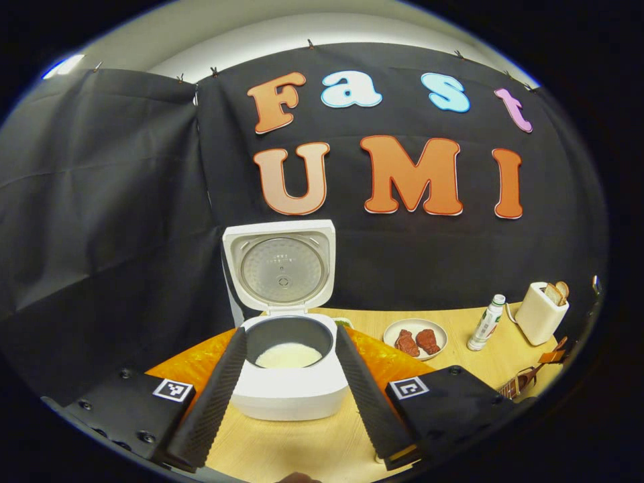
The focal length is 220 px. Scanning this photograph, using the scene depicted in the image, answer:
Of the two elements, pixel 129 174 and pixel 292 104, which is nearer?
pixel 129 174

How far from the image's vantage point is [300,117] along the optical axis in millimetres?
720

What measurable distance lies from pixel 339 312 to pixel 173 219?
0.797m

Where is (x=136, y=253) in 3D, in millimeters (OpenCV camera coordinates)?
(-640, 44, 542)

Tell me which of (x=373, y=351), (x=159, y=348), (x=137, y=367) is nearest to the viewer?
(x=373, y=351)

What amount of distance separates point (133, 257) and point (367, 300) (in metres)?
0.900

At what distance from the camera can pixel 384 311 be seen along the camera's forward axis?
73.7 centimetres

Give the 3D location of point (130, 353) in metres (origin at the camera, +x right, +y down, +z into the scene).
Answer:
(-0.650, 0.460, 0.422)

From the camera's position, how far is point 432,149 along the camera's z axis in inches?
23.53

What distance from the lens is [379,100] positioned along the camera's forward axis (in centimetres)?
60.0

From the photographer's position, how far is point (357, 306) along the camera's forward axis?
2.741 ft

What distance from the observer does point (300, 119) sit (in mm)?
724

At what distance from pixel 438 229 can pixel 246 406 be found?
30.37 inches

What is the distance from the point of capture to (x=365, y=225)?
2.466 ft

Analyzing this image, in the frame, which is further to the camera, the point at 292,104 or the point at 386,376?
the point at 292,104

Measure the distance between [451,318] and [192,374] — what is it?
79.7 cm

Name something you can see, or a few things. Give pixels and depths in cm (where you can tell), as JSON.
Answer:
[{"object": "orange mat", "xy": [193, 365], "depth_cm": 7.8}, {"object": "rice cooker", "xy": [287, 389], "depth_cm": 25.7}, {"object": "table", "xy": [294, 449]}]

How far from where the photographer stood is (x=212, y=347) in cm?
10.3
